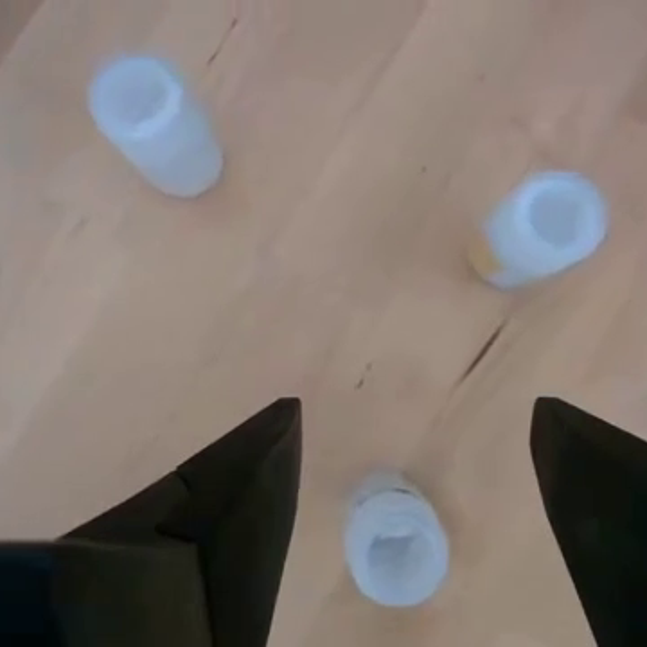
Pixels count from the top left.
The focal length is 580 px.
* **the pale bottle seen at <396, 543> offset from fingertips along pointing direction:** 5.3 centimeters.
